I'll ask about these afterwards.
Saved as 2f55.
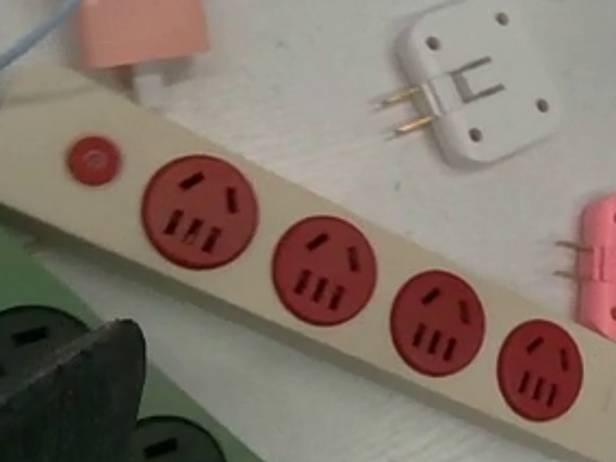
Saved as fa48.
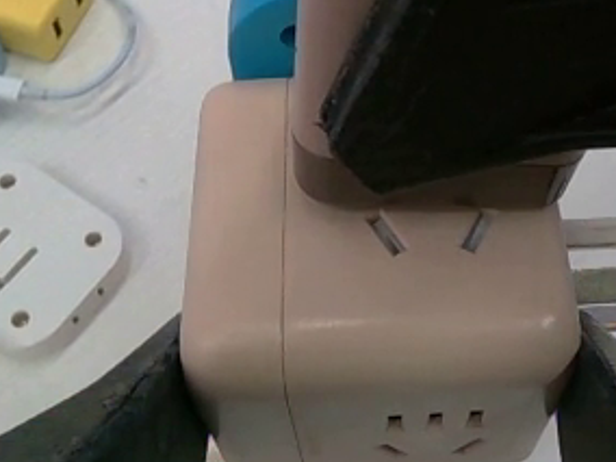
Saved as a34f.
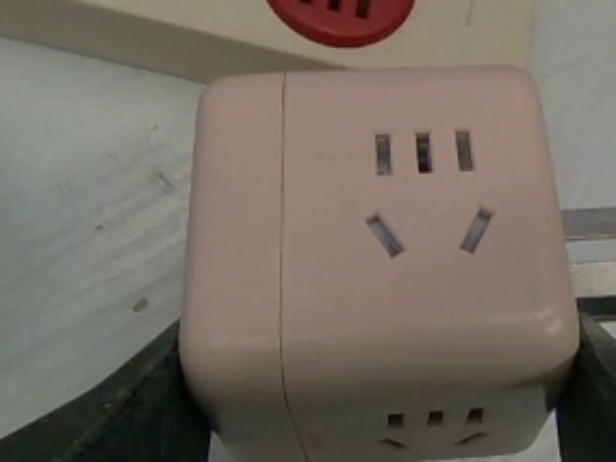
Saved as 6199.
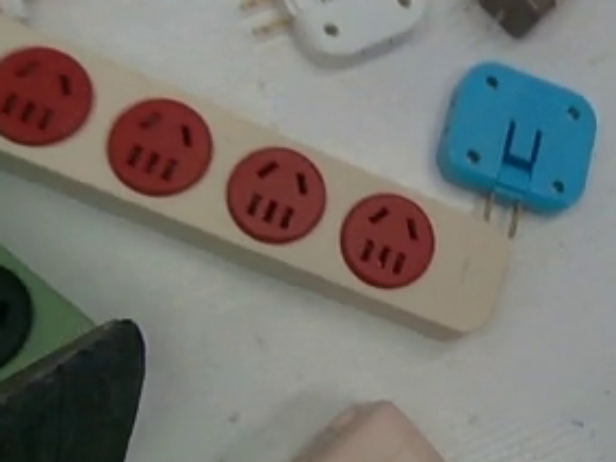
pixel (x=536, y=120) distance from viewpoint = 14 inches.
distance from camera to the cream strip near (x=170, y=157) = 12 inches.
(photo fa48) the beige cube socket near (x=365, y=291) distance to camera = 5 inches.
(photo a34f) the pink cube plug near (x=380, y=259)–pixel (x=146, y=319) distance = 4 inches.
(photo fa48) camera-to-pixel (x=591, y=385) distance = 4 inches.
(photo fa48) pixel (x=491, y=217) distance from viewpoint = 5 inches.
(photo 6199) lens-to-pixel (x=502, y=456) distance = 13 inches.
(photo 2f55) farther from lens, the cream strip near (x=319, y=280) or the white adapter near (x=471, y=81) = The white adapter.
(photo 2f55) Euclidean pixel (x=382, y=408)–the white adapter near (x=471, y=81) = 5 inches.
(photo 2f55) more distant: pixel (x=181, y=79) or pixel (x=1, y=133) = Pixel (x=181, y=79).
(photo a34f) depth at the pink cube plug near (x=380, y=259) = 5 inches.
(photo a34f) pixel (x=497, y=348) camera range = 5 inches.
